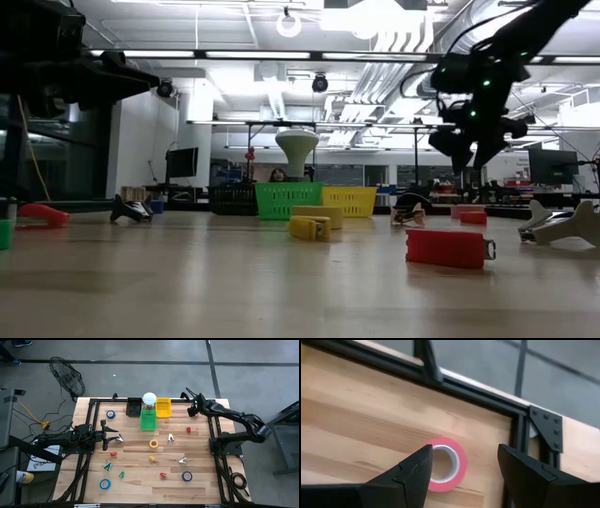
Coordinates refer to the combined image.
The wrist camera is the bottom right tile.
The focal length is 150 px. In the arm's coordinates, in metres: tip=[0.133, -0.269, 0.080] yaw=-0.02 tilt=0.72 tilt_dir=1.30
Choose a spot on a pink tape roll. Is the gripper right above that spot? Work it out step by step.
Pink tape roll: at (444, 465)
Going straight down, the gripper lands at: (447, 461)
Error right in the image ≈ -0.004 m
Error up in the image ≈ -0.005 m
Image right, in the arm's axes = (cos(yaw), sin(yaw)) = (cos(-0.02), sin(-0.02)) = (1.000, -0.020)
Image up, in the arm's axes = (-sin(yaw), cos(yaw)) = (0.020, 1.000)
Move = error right × image right + error up × image up = -0.004 × (1.000, -0.020) + (-0.005) × (0.020, 1.000) = (-0.004, -0.005) m
Target = tip + move = (0.133, -0.269) + (-0.004, -0.005) = (0.129, -0.274) m
Length of the move = √((-0.004)² + (-0.005)²) = 0.006 m
Lined up (within 0.02 m)? 0.006 < 0.02, so yes
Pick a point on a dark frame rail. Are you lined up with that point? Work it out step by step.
Dark frame rail: at (478, 389)
Going straight down, the gripper lands at: (447, 461)
Error right in the image ≈ 0.041 m
Error up in the image ≈ 0.101 m
Image right, in the arm's axes = (cos(yaw), sin(yaw)) = (cos(-0.02), sin(-0.02)) = (1.000, -0.020)
Image up, in the arm's axes = (-sin(yaw), cos(yaw)) = (0.020, 1.000)
Move = error right × image right + error up × image up = 0.041 × (1.000, -0.020) + 0.101 × (0.020, 1.000) = (0.043, 0.100) m
Target = tip + move = (0.133, -0.269) + (0.043, 0.100) = (0.176, -0.169) m
Length of the move = √(0.043² + 0.100²) = 0.109 m
Lined up (within 0.02 m)? 0.109 ≥ 0.02, so no
